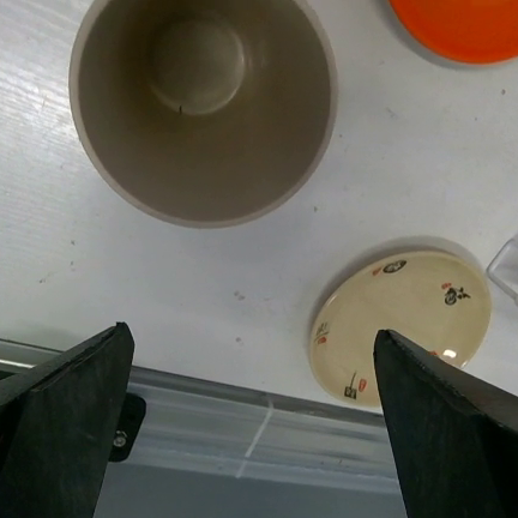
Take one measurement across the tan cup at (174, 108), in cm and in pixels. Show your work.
Actual size ≈ 8.6 cm
Edges: (72, 108), (335, 108)
Size in pixels = 335 − 72 = 263 px
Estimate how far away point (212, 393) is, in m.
0.391
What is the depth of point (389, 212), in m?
0.334
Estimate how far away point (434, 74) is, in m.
0.290
